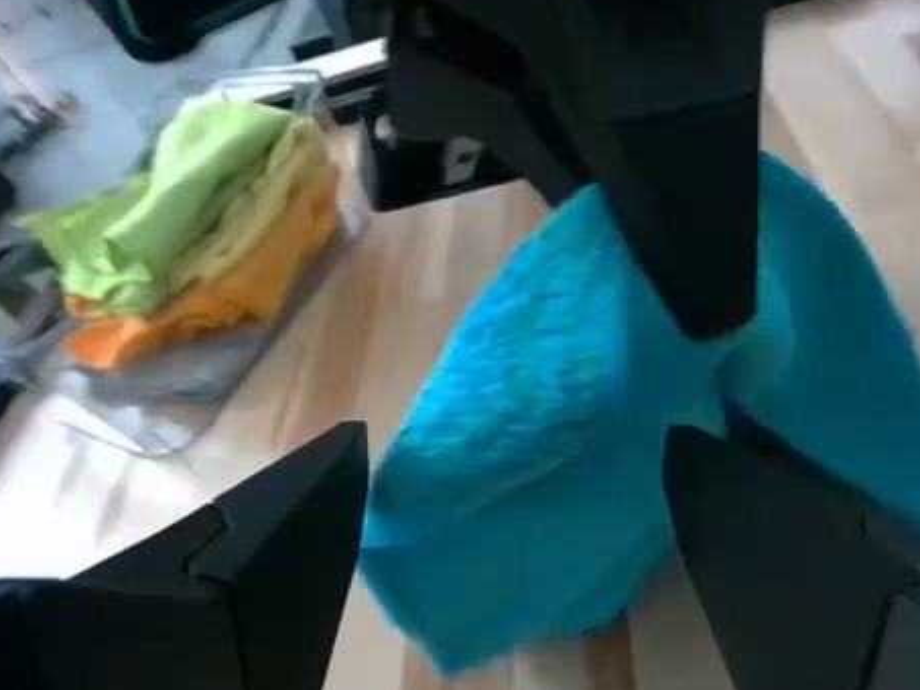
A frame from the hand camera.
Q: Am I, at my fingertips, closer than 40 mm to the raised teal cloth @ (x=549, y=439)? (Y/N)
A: Y
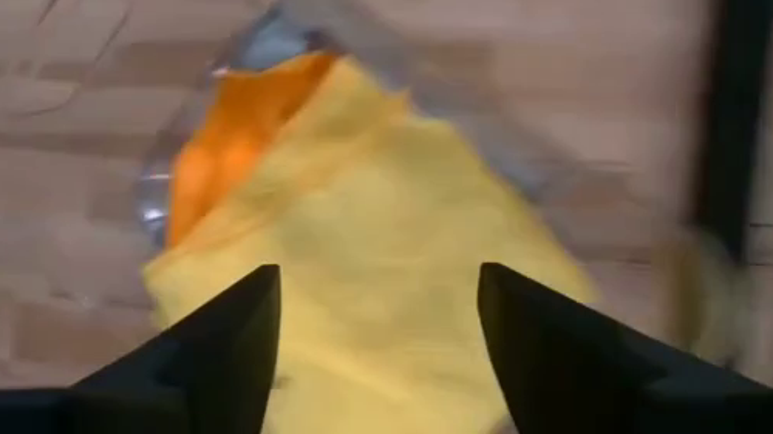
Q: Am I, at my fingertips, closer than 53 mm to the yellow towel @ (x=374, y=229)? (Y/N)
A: N
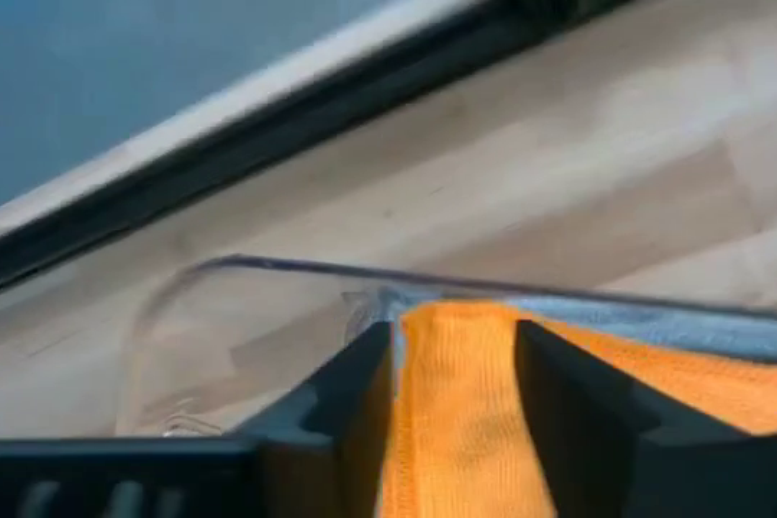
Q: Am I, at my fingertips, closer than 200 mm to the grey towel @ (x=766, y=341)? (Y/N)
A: Y
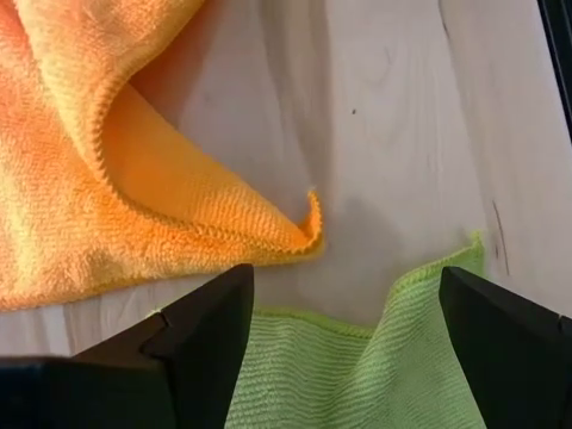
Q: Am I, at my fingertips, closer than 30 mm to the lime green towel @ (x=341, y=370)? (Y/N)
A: N
